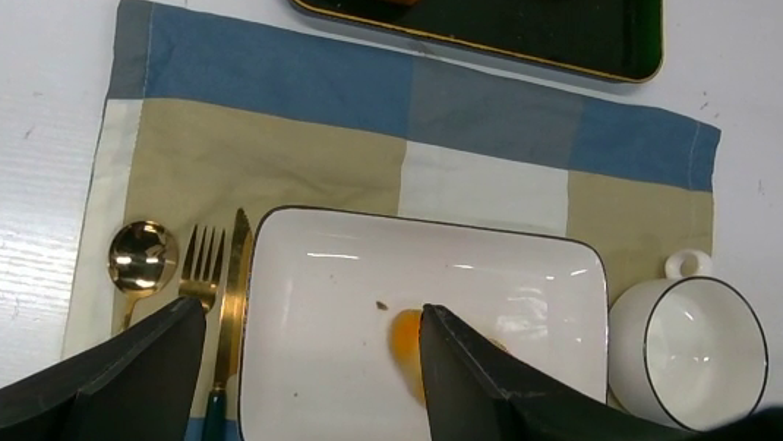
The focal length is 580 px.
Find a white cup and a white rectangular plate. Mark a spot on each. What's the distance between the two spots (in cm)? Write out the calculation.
White cup: at (687, 353), depth ≈ 43.1 cm
White rectangular plate: at (325, 399), depth ≈ 36.2 cm
Gap in the image plane ≈ 27.3 cm
Depth gap = 43.1 - 36.2 = 6.9 cm
Distance = √(gap in the image plane² + depth gap²) = √(27.3² + 6.9²) = 28.2 cm
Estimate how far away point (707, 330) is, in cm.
42.8
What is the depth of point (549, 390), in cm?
8.8
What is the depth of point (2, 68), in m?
0.35
